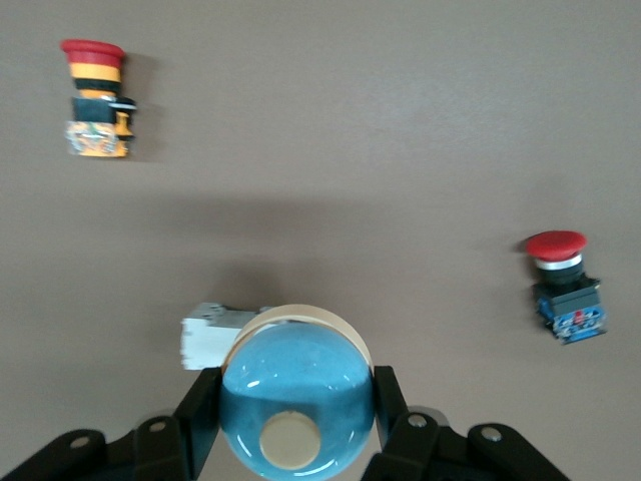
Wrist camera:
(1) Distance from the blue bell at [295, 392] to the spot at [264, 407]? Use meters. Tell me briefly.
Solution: It's about 0.011 meters.
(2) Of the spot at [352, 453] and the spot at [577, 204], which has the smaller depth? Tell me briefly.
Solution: It's the spot at [352, 453].
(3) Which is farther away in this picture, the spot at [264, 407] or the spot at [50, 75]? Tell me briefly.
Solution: The spot at [50, 75] sits farther back.
